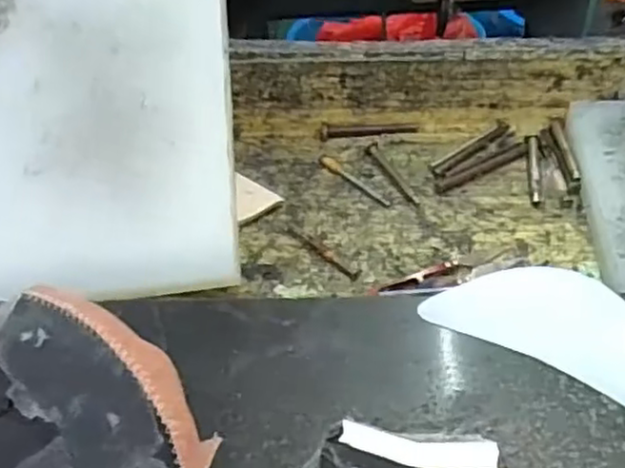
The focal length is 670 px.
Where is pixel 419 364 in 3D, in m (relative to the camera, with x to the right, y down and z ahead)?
(0.062, 0.075, 0.381)

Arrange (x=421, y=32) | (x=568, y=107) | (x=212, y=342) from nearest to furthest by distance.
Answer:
(x=212, y=342)
(x=568, y=107)
(x=421, y=32)

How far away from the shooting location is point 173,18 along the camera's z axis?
0.529m

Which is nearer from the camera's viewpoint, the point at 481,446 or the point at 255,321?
the point at 481,446

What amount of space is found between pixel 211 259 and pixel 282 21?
151.4 cm

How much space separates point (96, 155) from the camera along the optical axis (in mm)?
497

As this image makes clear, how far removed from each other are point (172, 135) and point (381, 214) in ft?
0.542

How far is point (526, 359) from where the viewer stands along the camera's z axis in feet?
1.241

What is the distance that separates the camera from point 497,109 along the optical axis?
569 mm

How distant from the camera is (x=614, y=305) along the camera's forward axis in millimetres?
395

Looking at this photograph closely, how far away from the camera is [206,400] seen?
14.80 inches

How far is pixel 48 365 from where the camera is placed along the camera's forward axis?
1.217 feet

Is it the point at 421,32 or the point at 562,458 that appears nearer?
the point at 562,458

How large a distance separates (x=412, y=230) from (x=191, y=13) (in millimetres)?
240

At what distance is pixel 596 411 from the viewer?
351 mm

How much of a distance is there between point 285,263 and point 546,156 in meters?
0.235

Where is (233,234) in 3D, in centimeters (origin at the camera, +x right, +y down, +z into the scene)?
(-5.4, 0.0, 47.2)

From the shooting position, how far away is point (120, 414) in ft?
1.125

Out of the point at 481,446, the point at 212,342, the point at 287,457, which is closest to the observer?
the point at 481,446

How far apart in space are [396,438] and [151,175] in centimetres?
26.7

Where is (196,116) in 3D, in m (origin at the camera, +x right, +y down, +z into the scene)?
(-0.084, -0.086, 0.499)

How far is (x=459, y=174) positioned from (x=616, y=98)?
15.3 cm

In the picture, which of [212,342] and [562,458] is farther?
[212,342]
